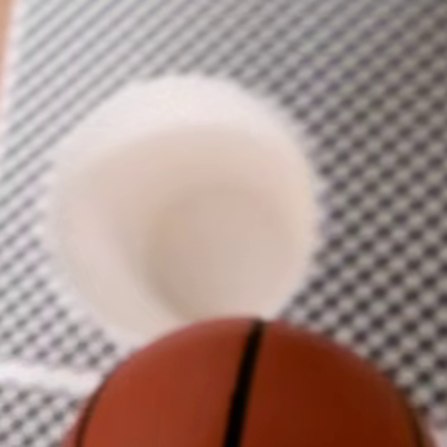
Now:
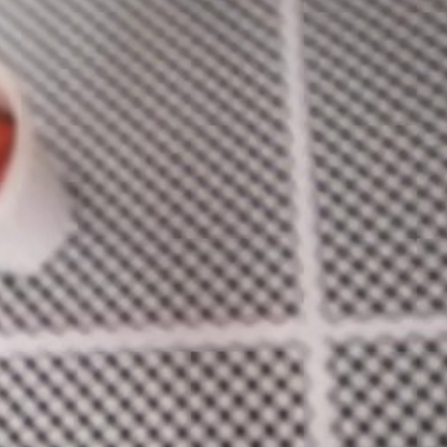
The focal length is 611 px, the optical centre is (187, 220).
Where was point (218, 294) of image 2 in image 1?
out of view
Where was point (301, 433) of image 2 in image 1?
out of view
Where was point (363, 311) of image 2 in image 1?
out of view
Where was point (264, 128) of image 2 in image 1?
out of view
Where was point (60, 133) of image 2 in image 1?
hidden
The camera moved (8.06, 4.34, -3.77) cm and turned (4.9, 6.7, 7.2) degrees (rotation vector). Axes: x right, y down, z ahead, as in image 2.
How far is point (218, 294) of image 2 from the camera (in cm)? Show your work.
Match in image 1: out of view, so can't triangulate
Depth: about 29.2 cm
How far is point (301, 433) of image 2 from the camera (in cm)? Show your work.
Match in image 1: out of view, so can't triangulate
Depth: about 27.5 cm
